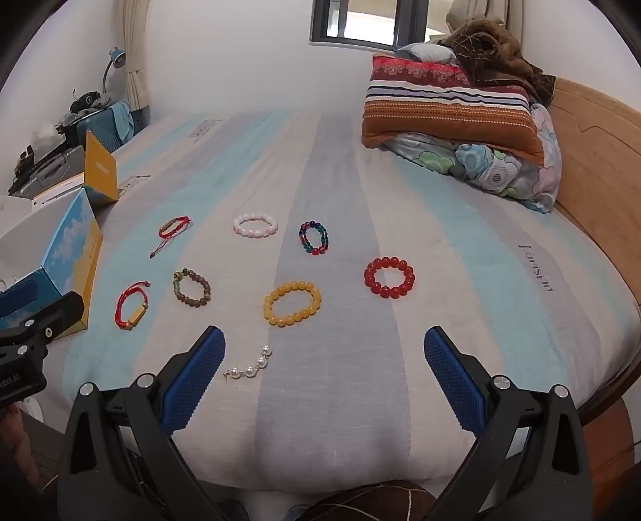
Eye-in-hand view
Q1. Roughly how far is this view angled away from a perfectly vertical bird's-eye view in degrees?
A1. About 48°

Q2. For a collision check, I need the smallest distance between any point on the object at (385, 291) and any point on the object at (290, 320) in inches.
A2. About 2.6 inches

